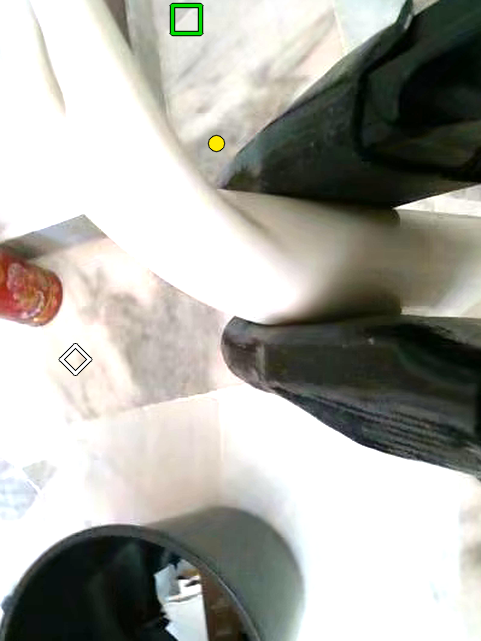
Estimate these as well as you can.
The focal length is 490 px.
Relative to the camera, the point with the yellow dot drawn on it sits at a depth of eighty-two centimetres.
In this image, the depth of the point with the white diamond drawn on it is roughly eighty-three centimetres.
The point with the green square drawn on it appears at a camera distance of eighty-nine centimetres.
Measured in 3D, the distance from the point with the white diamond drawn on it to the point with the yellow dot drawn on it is forty-four centimetres.
